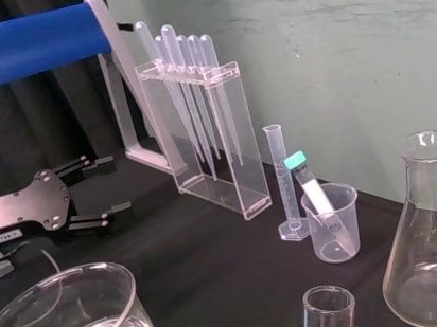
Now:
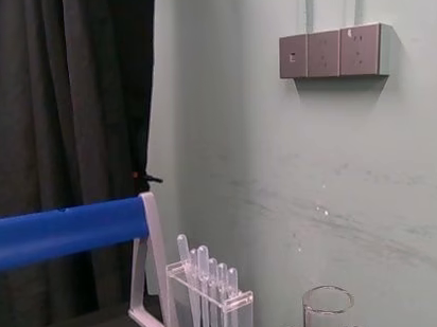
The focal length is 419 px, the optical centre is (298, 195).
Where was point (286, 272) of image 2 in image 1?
[289, 88]
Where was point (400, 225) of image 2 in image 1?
out of view
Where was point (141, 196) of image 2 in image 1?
[87, 1]
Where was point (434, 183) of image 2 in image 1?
out of view
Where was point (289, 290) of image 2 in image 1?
[296, 107]
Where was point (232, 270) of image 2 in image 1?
[205, 38]
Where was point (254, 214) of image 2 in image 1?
[240, 32]
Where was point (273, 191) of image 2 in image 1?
out of view
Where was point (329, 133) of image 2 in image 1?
out of view
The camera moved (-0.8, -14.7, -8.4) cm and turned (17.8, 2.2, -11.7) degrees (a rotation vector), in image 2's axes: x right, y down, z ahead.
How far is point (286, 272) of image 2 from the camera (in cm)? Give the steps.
In image 1: (289, 88)
Lens distortion: small
Without the rotation = (289, 88) rotated by (-17.8, -2.2, 11.7) degrees = (282, 218)
Parallax in y = 218 - 272 = -54 px
Pixels from centre = 218 - 195 = 23 px
Depth = (focal length * move down - pixels from centre * move ahead) / parallax = (419 * (-14.7) - 23 * (-8.4)) / (-54) = (-6159.3 - (-193.2)) / (-54) = -5966.1 / (-54) = 110.5 cm
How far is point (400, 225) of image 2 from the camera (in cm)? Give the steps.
In image 1: out of view, so can't triangulate
Estimated depth: about 80.1 cm
